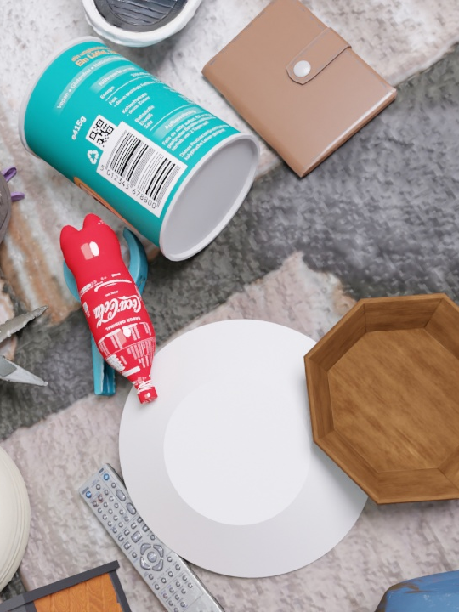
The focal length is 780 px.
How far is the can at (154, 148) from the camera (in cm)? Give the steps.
Opposite edges: (44, 69), (233, 216)
True size ≈ 17.2 cm
Apparent size = √((233 − 44)² + (216 − 69)²) = 239 px
Distance from the camera = focal length × true size / apparent size = 780 × 17.2 / 239 = 56.1 cm
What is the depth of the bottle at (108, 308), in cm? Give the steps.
Opposite edges: (84, 219), (114, 392)
True size ≈ 12.4 cm
Apparent size = √((114 − 84)² + (392 − 219)²) = 176 px
Distance from the camera = focal length × true size / apparent size = 780 × 12.4 / 176 = 55.0 cm
